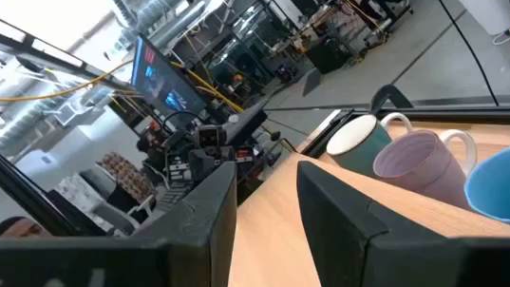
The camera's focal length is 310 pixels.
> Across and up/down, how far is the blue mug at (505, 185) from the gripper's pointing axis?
236mm right and 103mm down
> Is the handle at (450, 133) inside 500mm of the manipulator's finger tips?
yes
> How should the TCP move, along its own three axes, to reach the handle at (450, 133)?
247mm right, 95mm down and 254mm forward
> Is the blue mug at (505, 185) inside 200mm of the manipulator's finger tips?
no
